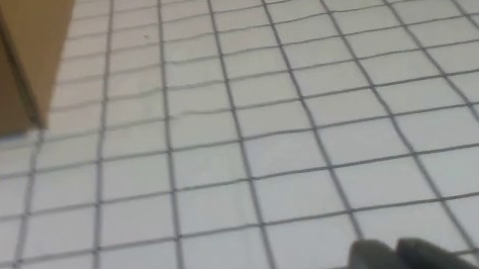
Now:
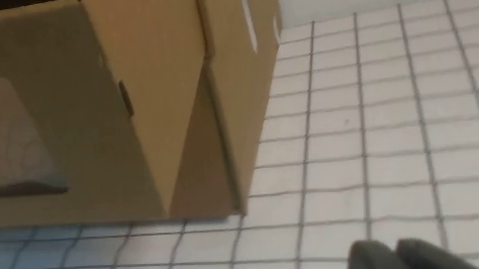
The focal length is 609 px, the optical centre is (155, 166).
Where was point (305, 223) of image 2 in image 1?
[106, 129]
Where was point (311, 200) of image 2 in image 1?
[112, 108]
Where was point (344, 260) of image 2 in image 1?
[145, 155]
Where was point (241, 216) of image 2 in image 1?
[41, 130]
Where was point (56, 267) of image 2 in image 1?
out of view
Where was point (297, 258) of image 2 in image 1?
[99, 160]
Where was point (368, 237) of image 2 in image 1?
[168, 133]
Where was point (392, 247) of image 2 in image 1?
[189, 136]
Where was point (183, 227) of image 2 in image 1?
out of view
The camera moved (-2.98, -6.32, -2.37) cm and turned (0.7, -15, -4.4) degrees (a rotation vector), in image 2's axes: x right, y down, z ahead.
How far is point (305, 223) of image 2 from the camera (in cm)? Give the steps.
In image 1: (106, 129)
Lens distortion: small
Without the rotation = (106, 129) rotated by (-0.7, 15, 4.4) degrees = (269, 139)
Disparity in y = 139 - 223 = -84 px
Pixels from centre = 139 - 166 = -27 px
Depth = (focal length · move down - pixels from centre · move ahead) / disparity = (609 · (-6.32) - (-27) · (-2.37)) / (-84) = (-3848.88 - 63.99) / (-84) = -3912.87 / (-84) = 46.6 cm
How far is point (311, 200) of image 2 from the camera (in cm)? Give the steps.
In image 1: (112, 108)
Lens distortion: small
Without the rotation = (112, 108) rotated by (-0.7, 15, 4.4) degrees = (277, 118)
Disparity in y = 118 - 200 = -82 px
Pixels from centre = 118 - 166 = -48 px
Depth = (focal length · move down - pixels from centre · move ahead) / disparity = (609 · (-6.32) - (-48) · (-2.37)) / (-82) = (-3848.88 - 113.76) / (-82) = -3962.64 / (-82) = 48.3 cm
